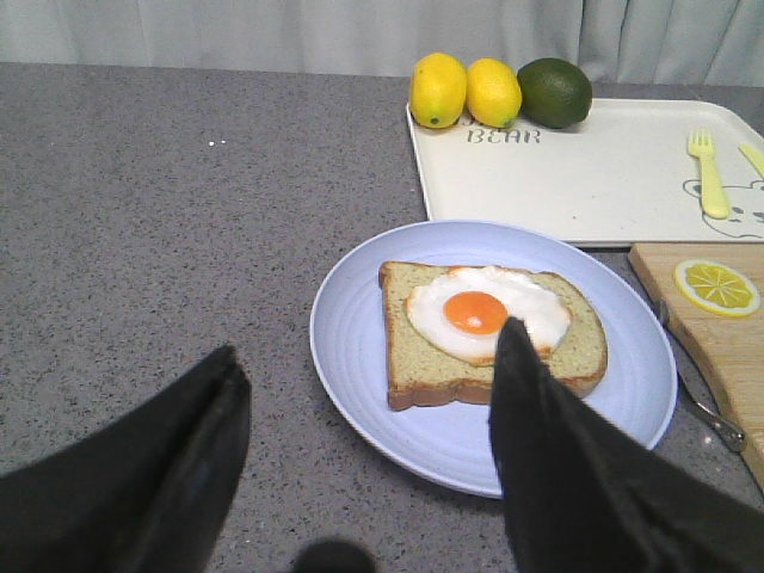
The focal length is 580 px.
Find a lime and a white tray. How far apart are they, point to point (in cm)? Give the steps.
Lime: at (554, 92), depth ≈ 61.0 cm
White tray: at (574, 179), depth ≈ 56.9 cm
Difference across the image ≈ 9.6 cm
Depth difference = 61.0 − 56.9 = 4.1 cm
Total distance = √(difference across the image² + depth difference²) = √(9.6² + 4.1²) = 10.4 cm
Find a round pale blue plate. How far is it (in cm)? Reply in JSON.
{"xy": [358, 358], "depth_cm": 37.4}
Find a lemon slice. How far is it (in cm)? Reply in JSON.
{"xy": [715, 287], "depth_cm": 43.0}
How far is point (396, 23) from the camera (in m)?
0.702
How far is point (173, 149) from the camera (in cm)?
57.7
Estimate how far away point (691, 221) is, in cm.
52.4
